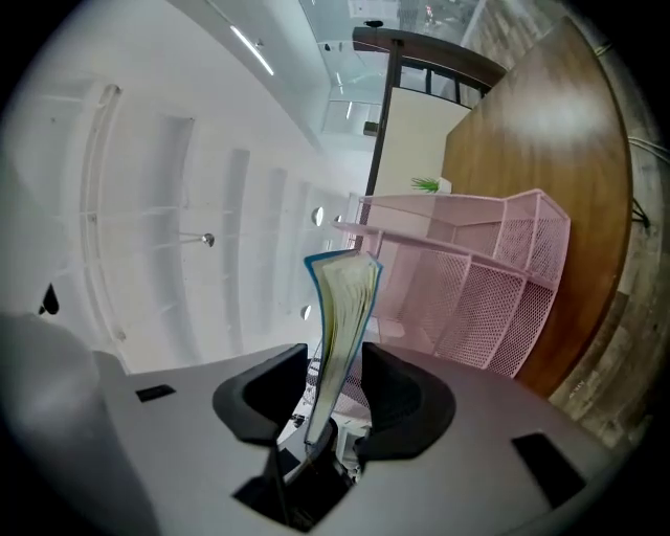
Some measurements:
- Along the viewing direction, how far away is the point at (389, 126)? No need to be exact.
- approx. 536mm
- need distance the point at (389, 126) to the point at (394, 155)
No need to be exact.
- approx. 149mm
- I'd like to know which is nearer the camera: the point at (444, 185) or the point at (394, 155).
- the point at (444, 185)
- Under 300mm from the camera, the point at (392, 169)? (Y/N)
- N
- So how far is the point at (444, 185) from the point at (392, 169)? No need to be exact.
- approx. 244mm
